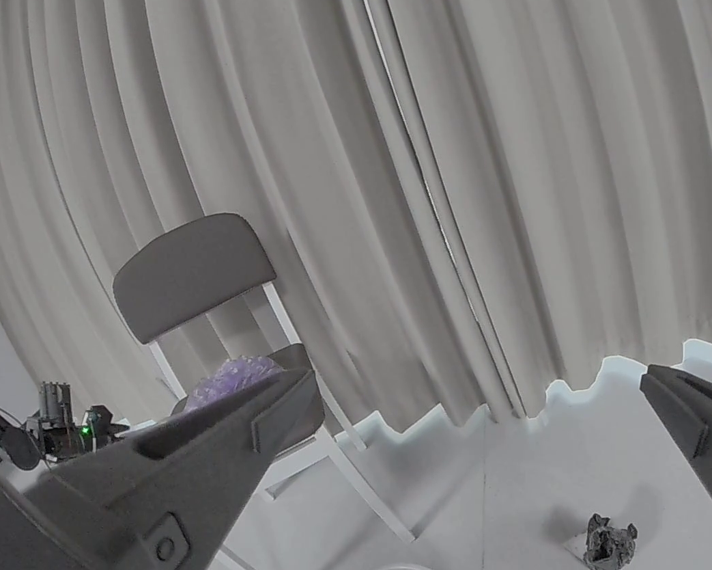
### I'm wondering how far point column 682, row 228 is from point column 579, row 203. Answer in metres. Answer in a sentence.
The distance is about 0.261 m.

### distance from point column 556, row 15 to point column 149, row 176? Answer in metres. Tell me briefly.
About 1.160 m apart.

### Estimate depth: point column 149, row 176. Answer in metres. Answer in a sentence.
I'd estimate 1.008 m.

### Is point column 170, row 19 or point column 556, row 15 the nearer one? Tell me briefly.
Point column 556, row 15, by the look of it.

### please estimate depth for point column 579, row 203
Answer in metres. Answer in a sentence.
The depth is 0.654 m.

